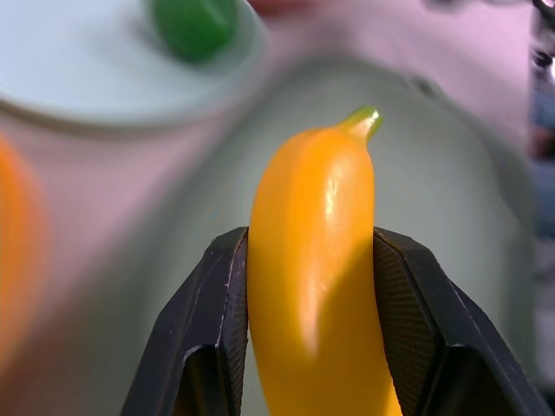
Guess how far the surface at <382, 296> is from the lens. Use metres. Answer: Roughly 0.084 m.
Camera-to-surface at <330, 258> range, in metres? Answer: 0.082 m.
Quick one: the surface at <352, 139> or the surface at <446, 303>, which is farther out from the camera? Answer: Probably the surface at <352, 139>.
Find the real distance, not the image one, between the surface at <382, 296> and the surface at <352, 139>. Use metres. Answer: Somewhere around 0.048 m.
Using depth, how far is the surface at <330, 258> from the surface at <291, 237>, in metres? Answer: I'd say 0.011 m.
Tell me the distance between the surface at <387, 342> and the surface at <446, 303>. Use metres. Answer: Roughly 0.022 m.
